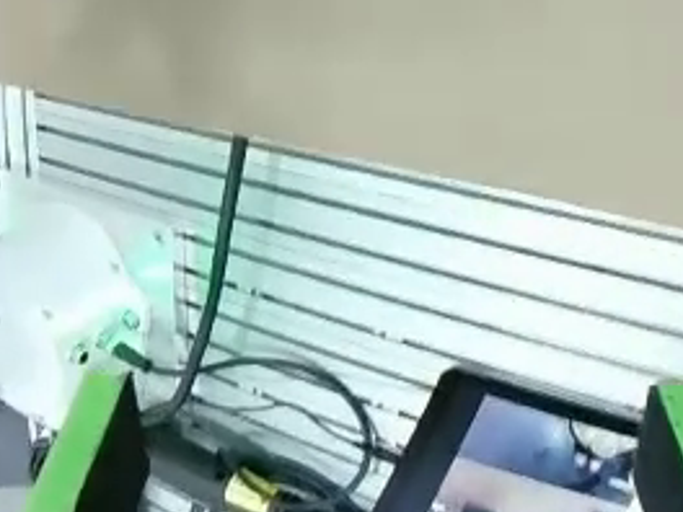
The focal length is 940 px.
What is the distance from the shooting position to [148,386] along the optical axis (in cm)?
76.0

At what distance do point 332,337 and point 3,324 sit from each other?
0.822ft

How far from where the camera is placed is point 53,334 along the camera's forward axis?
0.710 metres

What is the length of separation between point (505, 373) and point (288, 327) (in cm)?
17.7

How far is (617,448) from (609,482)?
0.076 ft

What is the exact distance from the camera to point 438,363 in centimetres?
63.5

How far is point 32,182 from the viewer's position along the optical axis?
2.612ft

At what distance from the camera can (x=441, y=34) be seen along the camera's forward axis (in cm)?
40.2

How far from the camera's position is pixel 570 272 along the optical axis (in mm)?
558

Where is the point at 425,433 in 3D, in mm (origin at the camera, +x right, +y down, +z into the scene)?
(54, 117, 601)

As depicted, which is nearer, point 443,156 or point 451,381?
point 443,156

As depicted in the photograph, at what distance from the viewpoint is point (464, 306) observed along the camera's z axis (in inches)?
23.97

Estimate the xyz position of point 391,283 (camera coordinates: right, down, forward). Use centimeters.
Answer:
(3.4, 1.9, 63.4)

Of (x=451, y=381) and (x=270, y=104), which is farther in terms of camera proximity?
(x=451, y=381)

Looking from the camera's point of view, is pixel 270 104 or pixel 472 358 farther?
pixel 472 358

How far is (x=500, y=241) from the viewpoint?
22.77 inches

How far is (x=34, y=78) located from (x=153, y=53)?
0.110m

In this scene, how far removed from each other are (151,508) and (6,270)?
0.303m

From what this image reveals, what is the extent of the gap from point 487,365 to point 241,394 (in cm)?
22.9

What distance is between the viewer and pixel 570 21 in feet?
1.206

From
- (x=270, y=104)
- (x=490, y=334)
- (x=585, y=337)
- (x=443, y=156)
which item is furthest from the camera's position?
(x=490, y=334)

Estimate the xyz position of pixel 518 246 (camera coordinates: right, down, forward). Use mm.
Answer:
(110, -5, 572)

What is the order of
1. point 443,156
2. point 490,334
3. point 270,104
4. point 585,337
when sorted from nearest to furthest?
point 443,156 < point 270,104 < point 585,337 < point 490,334
